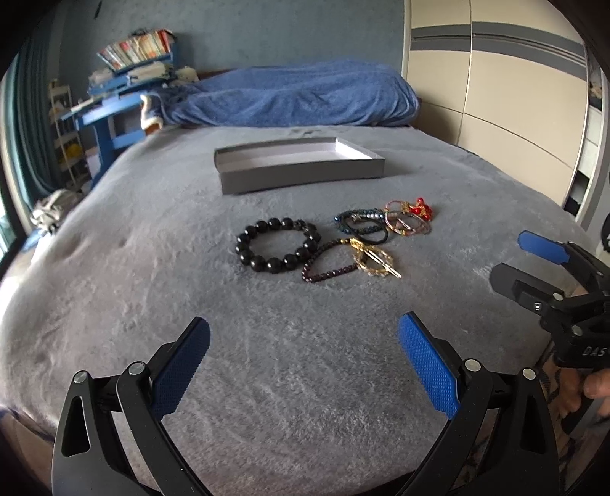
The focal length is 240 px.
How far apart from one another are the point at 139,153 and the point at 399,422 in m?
0.820

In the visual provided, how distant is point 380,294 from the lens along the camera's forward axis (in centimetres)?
18.8

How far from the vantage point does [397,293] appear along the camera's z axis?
0.620 feet

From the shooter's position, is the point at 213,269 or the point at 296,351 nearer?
the point at 296,351

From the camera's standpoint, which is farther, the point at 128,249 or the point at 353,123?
the point at 353,123

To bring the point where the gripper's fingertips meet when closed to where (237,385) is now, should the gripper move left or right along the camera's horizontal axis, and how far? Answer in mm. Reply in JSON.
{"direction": "left", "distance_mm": 42}

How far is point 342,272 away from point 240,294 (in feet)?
0.298

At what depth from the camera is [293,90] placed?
3.075 feet

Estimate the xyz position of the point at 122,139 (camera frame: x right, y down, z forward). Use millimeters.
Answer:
(-1451, -890, 1276)

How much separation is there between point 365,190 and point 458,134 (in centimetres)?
151.7

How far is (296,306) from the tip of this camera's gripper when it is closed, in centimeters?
5.0

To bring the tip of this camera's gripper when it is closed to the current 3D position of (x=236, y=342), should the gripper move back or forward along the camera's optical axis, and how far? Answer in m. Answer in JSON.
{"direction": "forward", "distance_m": 0.021}

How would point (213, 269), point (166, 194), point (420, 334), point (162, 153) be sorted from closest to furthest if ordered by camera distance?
point (420, 334), point (213, 269), point (166, 194), point (162, 153)

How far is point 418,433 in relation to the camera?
9.5 cm

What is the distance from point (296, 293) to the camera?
0.189 m

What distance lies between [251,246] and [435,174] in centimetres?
45.2

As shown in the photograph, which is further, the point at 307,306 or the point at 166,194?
the point at 166,194

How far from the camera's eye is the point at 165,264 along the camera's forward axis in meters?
0.211

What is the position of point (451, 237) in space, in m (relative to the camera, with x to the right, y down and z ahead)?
(0.188, -0.019, 0.261)

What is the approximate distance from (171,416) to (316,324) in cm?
12.1

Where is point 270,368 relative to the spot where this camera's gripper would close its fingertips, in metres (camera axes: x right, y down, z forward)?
(-0.022, 0.039, 0.006)

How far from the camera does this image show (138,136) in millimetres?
1305

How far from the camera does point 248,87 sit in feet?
3.321

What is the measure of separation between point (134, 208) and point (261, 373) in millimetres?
339

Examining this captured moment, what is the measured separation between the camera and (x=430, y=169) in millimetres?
489

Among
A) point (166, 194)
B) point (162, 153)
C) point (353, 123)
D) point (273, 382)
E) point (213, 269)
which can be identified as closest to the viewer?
point (273, 382)

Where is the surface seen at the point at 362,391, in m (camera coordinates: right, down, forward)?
(0.035, 0.084, 0.122)
